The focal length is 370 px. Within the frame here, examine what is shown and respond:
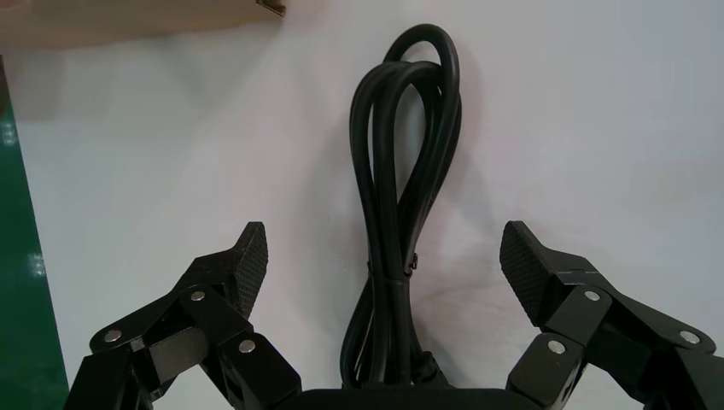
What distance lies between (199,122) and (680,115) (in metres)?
0.235

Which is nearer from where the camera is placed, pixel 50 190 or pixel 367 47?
pixel 367 47

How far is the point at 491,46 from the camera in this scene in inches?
6.34

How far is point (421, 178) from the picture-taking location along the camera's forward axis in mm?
164

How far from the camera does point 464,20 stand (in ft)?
0.533

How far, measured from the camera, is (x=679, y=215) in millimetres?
151

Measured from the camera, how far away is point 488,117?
0.167 metres

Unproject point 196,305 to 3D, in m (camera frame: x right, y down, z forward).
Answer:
(-0.045, 0.026, 0.100)

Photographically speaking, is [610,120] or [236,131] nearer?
[610,120]

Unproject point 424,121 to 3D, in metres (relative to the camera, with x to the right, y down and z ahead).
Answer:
(0.029, -0.041, 0.174)

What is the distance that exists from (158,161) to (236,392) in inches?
7.83

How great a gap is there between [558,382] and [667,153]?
12.5 cm

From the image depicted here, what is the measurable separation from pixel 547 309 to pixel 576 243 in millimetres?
59

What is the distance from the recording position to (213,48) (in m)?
0.207

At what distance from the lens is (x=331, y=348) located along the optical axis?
223 millimetres

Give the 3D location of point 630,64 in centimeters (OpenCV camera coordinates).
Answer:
(10.6, -5.8, 14.6)

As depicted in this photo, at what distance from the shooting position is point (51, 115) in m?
0.261

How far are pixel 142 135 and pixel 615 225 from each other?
269 millimetres

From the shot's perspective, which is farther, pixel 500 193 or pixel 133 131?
pixel 133 131

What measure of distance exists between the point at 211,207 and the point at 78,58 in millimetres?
136

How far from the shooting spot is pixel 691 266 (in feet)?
0.504
